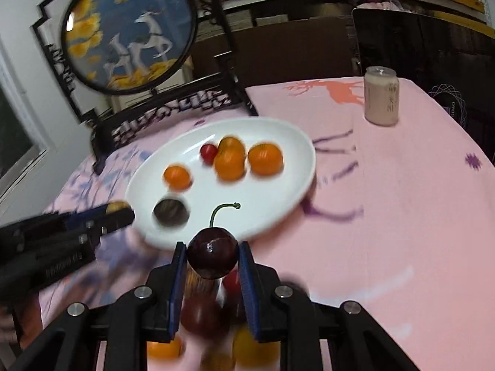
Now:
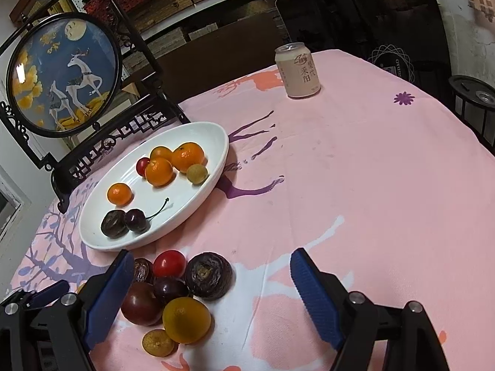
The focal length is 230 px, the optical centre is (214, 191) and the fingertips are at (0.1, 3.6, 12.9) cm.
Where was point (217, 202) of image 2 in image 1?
[294, 219]
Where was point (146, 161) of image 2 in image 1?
[212, 149]
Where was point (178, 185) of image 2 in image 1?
[249, 187]
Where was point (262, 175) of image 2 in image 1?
[342, 200]
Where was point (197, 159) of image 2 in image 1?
[274, 163]
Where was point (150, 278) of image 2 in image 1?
[213, 288]
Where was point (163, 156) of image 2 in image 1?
[235, 148]
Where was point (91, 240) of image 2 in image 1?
[137, 222]
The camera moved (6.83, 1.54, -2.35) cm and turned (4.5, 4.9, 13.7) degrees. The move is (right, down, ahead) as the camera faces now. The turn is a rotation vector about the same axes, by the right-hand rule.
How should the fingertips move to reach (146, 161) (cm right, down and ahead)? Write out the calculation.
Same point in image 1: (212, 149)
Lens distortion: too large to triangulate
Depth ≈ 35.6 cm
Right of the camera ≈ -10.9 cm
Down from the camera ≈ -4.7 cm
From the fingertips = (right, down, depth) - fingertips = (-10.9, -4.7, 35.6) - (0.1, 3.6, 12.9) = (-11.0, -8.3, 22.7) cm
Between the fingers? no
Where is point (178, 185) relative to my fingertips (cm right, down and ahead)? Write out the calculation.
Same point in image 1: (249, 187)
Lens distortion: small
Without the rotation = (249, 187) rotated by (-4.5, -4.9, -13.7) degrees = (229, 199)
Parallax in x = 229 - 178 = 51 px
Pixels from centre = 229 - 214 = 15 px
Depth = (focal length * move right - pixels from centre * move ahead) / parallax = (230 * 6.83 - 15 * (-2.35)) / 51 = (1570.9 - (-35.25)) / 51 = 1606.15 / 51 = 31.5 cm
Right of the camera = (x - centre x) * depth / focal length = (178 - 214) * 31.5 / 230 = -4.9 cm
Down from the camera = (y - centre y) * depth / focal length = (185 - 191) * 31.5 / 230 = -0.8 cm
From the fingertips = (right, down, depth) - fingertips = (-4.9, -0.8, 31.5) - (0.1, 3.6, 12.9) = (-5.0, -4.4, 18.6) cm
Between the fingers? no
